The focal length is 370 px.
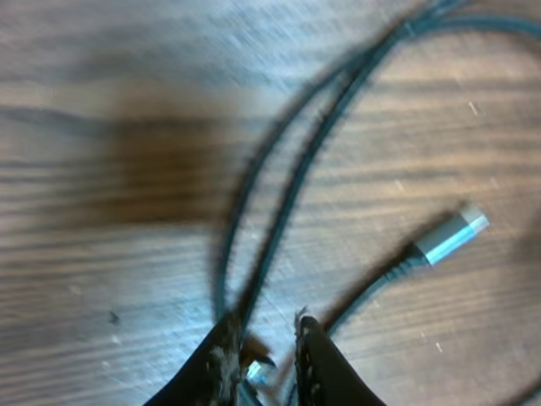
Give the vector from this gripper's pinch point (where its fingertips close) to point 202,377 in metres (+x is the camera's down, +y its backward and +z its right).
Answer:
(-0.004, 0.033, -0.011)

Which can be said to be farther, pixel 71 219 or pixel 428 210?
pixel 428 210

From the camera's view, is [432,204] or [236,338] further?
[432,204]

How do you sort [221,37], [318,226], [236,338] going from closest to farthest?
1. [236,338]
2. [221,37]
3. [318,226]

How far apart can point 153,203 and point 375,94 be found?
0.267ft

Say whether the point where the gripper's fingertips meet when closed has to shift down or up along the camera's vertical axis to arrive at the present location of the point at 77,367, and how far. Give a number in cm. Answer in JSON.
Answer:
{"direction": "down", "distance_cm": 2.2}

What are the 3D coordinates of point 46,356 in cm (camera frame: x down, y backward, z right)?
(5.2, -12.2, -7.5)

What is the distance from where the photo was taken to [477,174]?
13.8 centimetres

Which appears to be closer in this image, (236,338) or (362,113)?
(236,338)

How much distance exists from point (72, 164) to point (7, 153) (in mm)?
17

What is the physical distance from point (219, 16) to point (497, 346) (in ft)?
0.58

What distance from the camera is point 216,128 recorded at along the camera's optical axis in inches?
4.52

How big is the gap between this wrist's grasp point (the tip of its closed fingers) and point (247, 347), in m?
0.05

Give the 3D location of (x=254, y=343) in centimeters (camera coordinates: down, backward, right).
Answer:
(5.2, -13.7, -0.6)

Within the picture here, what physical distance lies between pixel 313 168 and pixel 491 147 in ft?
0.23

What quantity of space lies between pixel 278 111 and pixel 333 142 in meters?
0.02

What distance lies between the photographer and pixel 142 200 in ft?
0.38

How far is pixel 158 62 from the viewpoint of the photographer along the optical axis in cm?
10.7

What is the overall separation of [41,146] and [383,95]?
4.25 inches

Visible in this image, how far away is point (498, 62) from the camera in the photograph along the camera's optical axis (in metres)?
0.13

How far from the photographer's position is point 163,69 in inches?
4.24

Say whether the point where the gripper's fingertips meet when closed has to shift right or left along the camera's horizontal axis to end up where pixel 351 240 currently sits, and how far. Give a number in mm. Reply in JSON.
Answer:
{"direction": "right", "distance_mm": 30}

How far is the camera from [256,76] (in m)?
0.11

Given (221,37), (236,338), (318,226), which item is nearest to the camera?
(236,338)

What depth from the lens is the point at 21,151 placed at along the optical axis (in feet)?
0.35

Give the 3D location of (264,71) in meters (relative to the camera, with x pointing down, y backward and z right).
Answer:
(-0.041, -0.113, -0.002)

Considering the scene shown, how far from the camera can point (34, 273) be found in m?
0.12
